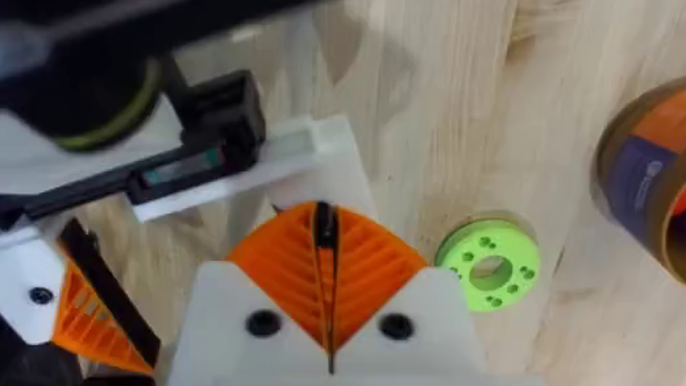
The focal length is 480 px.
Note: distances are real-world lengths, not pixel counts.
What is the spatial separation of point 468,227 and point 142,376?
34.6cm

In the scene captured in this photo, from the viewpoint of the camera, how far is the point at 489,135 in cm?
38.6

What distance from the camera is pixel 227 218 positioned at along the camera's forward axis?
1.302 ft

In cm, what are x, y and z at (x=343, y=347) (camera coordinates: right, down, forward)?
(0.0, 4.4, 13.6)

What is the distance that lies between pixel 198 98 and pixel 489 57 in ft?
0.804

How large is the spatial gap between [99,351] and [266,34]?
0.225 m

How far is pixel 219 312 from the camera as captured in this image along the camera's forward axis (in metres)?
0.141

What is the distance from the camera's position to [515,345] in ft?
1.626

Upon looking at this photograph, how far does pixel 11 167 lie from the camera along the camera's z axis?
0.132 m

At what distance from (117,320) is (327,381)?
158 millimetres

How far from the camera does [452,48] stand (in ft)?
1.154

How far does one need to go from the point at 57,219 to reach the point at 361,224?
0.134 meters

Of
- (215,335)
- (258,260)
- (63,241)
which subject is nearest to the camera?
(215,335)

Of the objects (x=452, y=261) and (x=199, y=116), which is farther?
(x=452, y=261)

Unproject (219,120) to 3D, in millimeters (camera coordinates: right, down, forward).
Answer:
(-44, -26, 168)

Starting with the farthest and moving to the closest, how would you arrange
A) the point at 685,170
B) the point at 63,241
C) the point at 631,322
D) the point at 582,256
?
the point at 631,322
the point at 582,256
the point at 685,170
the point at 63,241

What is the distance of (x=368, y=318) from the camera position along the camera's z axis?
147mm

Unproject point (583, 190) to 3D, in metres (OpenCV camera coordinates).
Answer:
(0.203, -0.002, 0.419)

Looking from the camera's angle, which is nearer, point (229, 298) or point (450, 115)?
point (229, 298)

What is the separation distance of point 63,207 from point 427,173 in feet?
0.909

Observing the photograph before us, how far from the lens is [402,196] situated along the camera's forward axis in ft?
1.323

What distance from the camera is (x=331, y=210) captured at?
19.1cm

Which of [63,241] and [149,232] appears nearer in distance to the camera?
[63,241]
